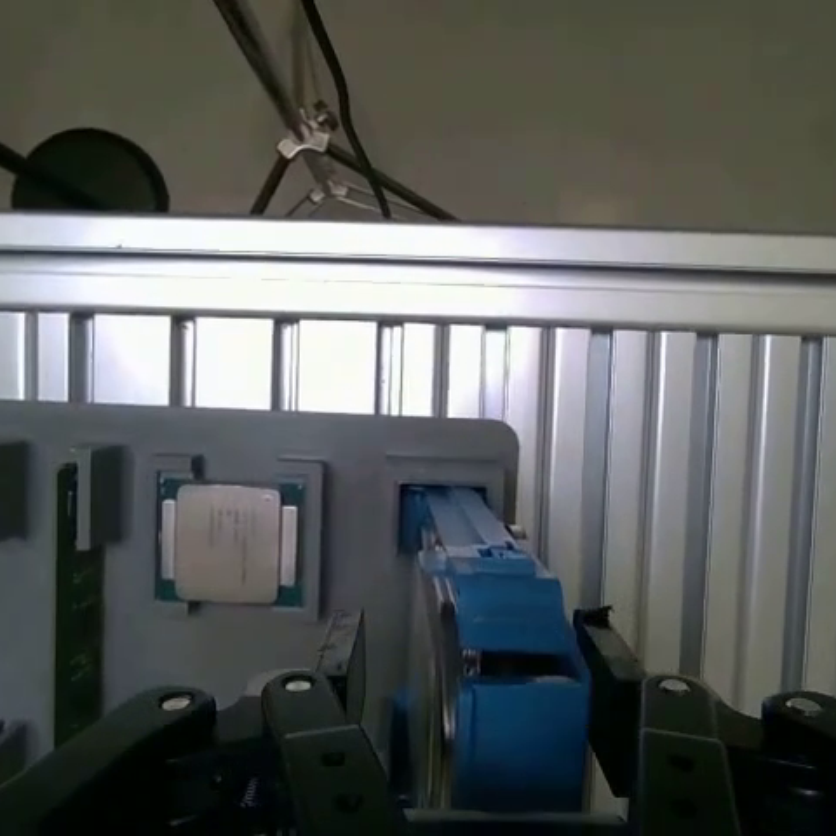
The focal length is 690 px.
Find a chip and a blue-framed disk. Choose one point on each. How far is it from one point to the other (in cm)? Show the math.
Chip: at (227, 542), depth ≈ 24.4 cm
Blue-framed disk: at (493, 653), depth ≈ 11.5 cm
Gap across the image ≈ 7.9 cm
Depth gap = 24.4 - 11.5 = 12.9 cm
Total distance = sqrt(gap across the image^2 + depth gap^2) = sqrt(7.9^2 + 12.9^2) = 15.1 cm
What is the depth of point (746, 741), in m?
0.106
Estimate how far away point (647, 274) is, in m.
0.263
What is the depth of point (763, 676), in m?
0.265
